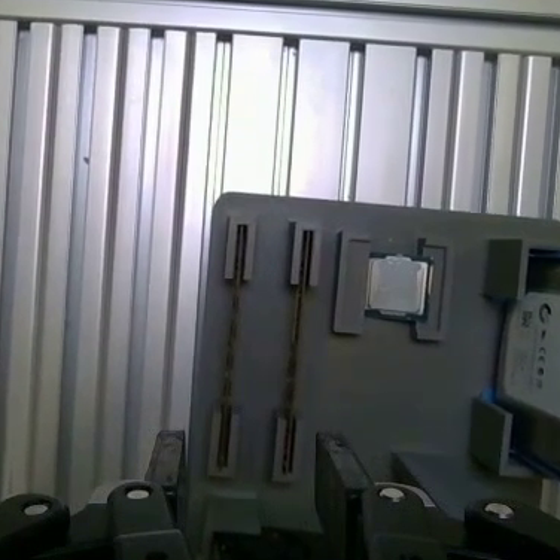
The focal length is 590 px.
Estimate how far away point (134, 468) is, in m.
0.349
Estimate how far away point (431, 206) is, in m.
0.344
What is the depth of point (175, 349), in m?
0.349
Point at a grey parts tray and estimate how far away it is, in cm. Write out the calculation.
Location: (392, 383)
Edge pixels: (198, 363), (486, 388)
Size in the image = sqrt((486 - 198)^2 + (388 - 363)^2) = 289 px
Physical size ≈ 16.8 cm
Depth = focal length * physical size / size in the image = 590 * 16.8 / 289 = 34.3 cm
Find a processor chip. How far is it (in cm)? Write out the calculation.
Location: (398, 279)
Edge pixels: (395, 318), (400, 256)
Size in the image = sqrt((400 - 395)^2 + (318 - 256)^2) = 62 px
Physical size ≈ 3.5 cm
Depth = focal length * physical size / size in the image = 590 * 3.5 / 62 = 33.3 cm
